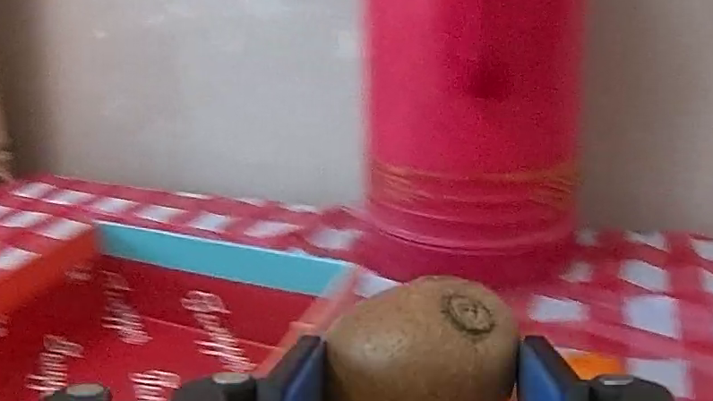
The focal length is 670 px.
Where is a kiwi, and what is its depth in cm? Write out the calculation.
Pixel: (422, 358)
Opposite edges: (328, 365), (513, 380)
Span in pixels = √((513 - 328)² + (380 - 365)²) = 186 px
Actual span ≈ 3.5 cm
Distance = focal length × actual span / span in pixels = 670 × 3.5 / 186 = 12.6 cm
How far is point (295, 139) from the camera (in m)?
0.573
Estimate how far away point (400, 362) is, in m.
0.116
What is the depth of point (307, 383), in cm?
10.9
